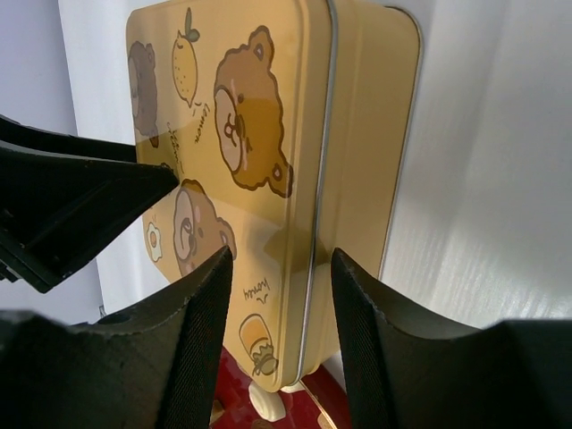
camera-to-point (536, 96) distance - 122 mm
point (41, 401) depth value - 39 mm
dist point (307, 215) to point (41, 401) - 102 mm
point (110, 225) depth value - 182 mm
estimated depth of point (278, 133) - 125 mm
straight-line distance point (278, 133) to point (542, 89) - 93 mm
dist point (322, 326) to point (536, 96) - 124 mm
